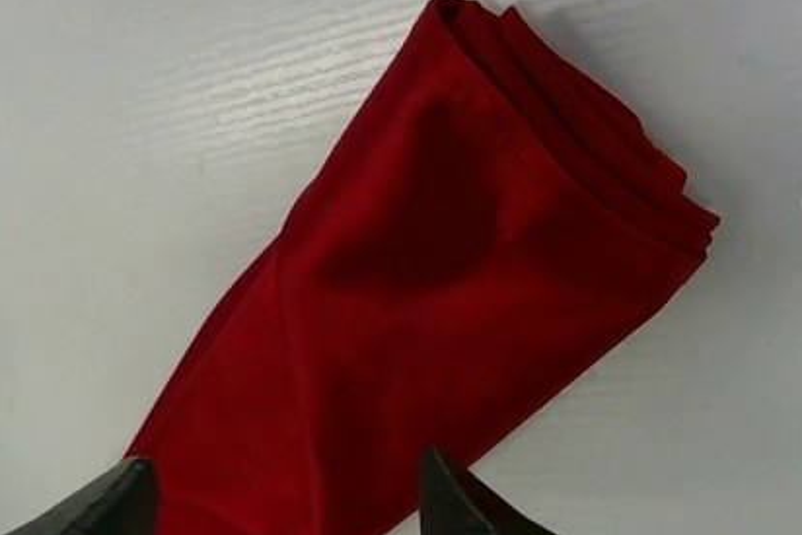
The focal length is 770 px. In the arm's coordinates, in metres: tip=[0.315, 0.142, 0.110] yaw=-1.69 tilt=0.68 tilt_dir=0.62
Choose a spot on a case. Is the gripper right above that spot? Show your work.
Case: at (427, 288)
Where the gripper would land: (409, 362)
Error right in the picture ≈ 0.004 m
Error up in the picture ≈ 0.021 m
Picture right, in the arm's axes = (cos(yaw), sin(yaw)) = (cos(-1.69), sin(-1.69)) = (-0.119, -0.993)
Picture up, in the arm's axes = (-sin(yaw), cos(yaw)) = (0.993, -0.119)
Move = error right * picture right + error up * picture up = 0.004 * (-0.119, -0.993) + 0.021 * (0.993, -0.119) = (0.020, -0.006) m
New position = tip + move = (0.315, 0.142) + (0.020, -0.006) = (0.335, 0.136) m
Length of the move = sqrt(0.020^2 + (-0.006)^2) = 0.021 m
Lined up (within 0.02 m)? 0.021 >= 0.02, so no
